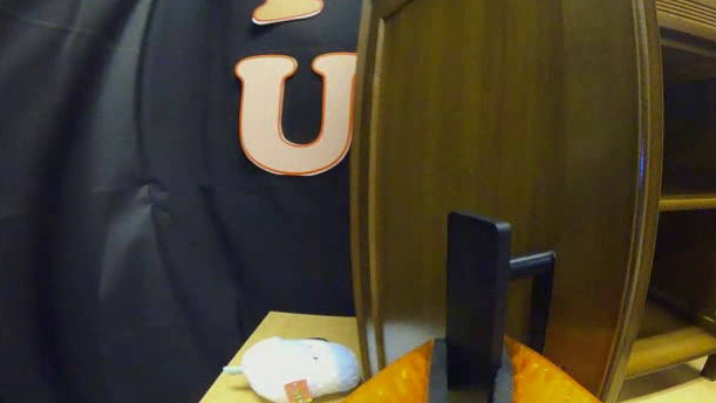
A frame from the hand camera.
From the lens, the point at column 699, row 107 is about 41.8 centimeters away.
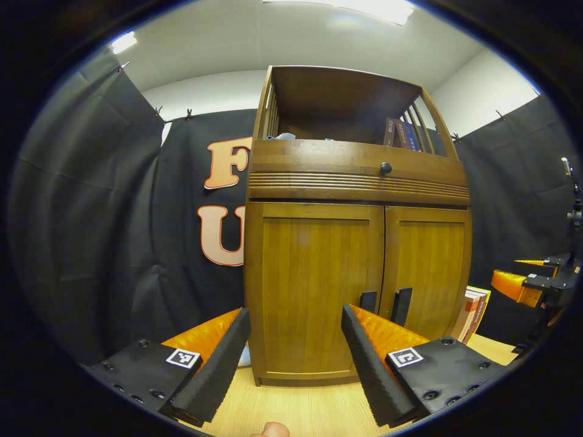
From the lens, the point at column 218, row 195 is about 88.5 centimeters away.
